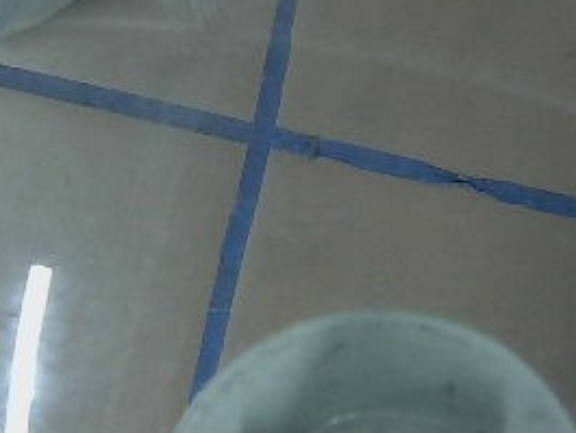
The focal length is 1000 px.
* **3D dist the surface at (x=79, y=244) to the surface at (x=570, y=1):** 23.7cm
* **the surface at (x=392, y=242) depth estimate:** 45.7cm
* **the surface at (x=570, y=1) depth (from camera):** 40.9cm
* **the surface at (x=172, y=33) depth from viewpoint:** 43.3cm
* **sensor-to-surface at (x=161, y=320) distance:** 46.5cm
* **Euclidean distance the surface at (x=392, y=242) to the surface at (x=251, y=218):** 6.5cm
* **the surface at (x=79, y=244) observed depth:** 45.1cm
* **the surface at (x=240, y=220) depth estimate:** 45.8cm
